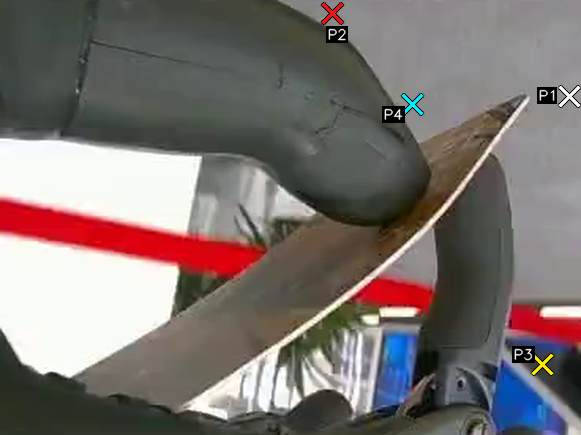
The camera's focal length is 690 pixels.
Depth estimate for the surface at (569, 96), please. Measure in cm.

224 cm

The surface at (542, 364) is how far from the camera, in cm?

105 cm

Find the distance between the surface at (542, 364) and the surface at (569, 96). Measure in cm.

146 cm

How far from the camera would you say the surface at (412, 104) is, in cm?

254 cm

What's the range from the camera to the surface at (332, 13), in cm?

203 cm

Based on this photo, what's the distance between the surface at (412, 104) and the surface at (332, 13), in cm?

64 cm

